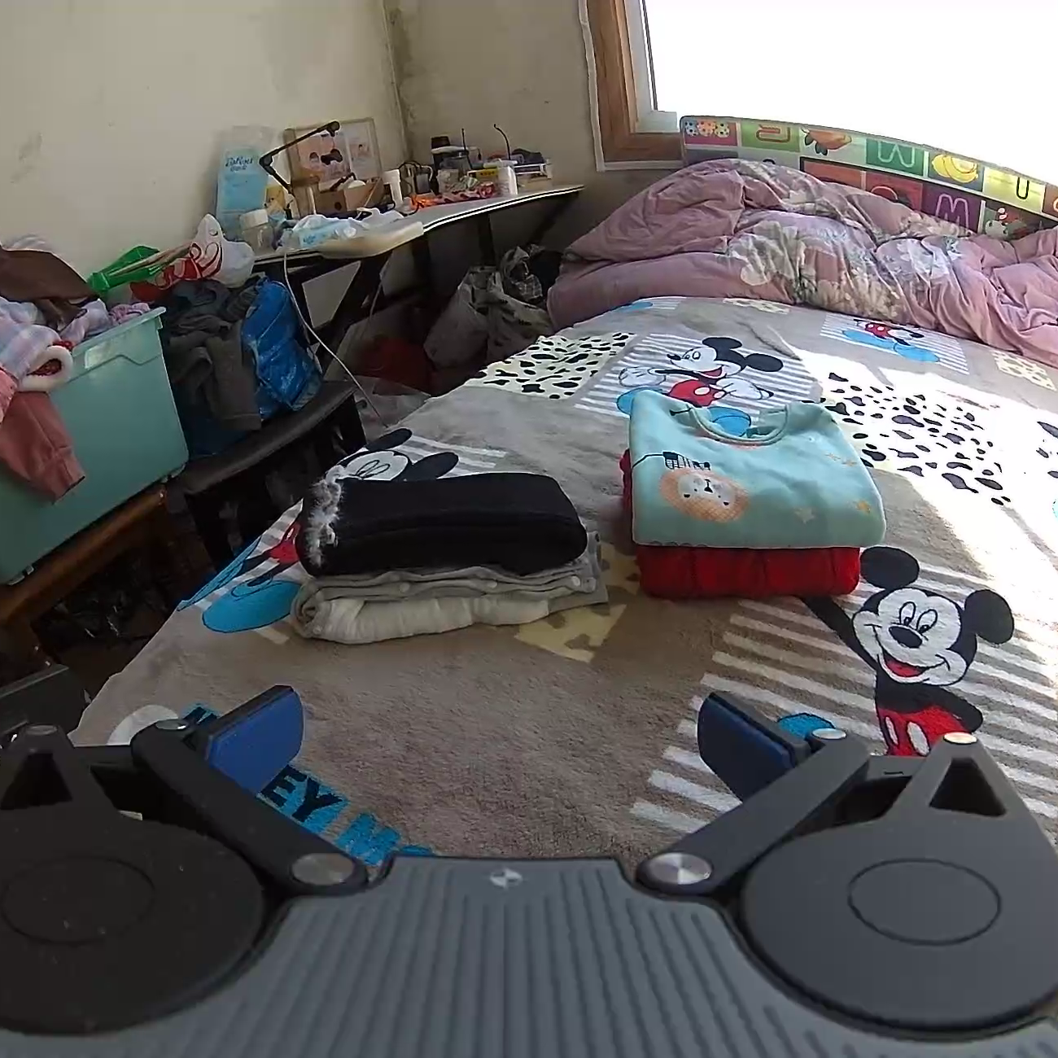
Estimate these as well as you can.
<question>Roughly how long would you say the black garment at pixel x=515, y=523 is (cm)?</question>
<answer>22.9 centimeters.</answer>
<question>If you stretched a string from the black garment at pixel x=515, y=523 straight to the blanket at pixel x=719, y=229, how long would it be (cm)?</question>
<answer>117.5 centimeters.</answer>
